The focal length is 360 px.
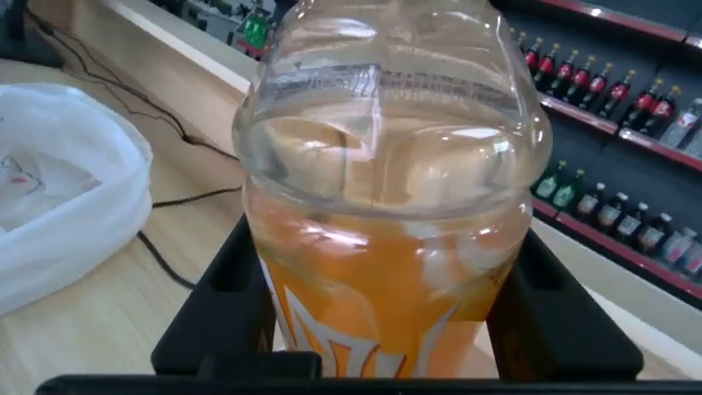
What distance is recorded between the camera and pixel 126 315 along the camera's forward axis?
31.0 centimetres

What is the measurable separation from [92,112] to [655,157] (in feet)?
6.479

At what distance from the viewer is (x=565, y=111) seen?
1.660 metres

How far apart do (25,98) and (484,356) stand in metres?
0.602

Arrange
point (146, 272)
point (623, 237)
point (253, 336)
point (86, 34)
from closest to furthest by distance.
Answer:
point (253, 336) → point (146, 272) → point (86, 34) → point (623, 237)

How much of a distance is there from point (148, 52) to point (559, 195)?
5.435ft

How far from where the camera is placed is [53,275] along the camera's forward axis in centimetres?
29.5

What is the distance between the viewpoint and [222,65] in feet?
1.721

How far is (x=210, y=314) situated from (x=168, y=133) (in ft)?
2.181

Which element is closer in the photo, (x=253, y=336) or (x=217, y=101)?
(x=253, y=336)

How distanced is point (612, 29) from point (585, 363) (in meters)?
2.008

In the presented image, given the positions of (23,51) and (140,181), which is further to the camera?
(23,51)

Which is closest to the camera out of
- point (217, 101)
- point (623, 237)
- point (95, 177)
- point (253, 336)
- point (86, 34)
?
point (253, 336)

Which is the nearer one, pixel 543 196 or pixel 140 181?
pixel 140 181

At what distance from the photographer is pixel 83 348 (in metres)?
0.274

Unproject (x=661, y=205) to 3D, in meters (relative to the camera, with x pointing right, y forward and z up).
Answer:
(1.361, 1.551, -0.038)

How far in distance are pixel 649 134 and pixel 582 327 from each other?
191.5 centimetres

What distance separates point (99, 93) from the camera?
2.272 feet

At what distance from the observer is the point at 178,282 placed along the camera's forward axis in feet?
1.189

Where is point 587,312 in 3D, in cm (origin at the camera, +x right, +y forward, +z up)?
(5.0, 7.5, -2.4)

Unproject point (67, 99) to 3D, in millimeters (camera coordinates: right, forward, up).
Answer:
(-318, 406, 111)

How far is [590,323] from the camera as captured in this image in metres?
0.072

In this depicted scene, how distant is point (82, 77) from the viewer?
0.731m
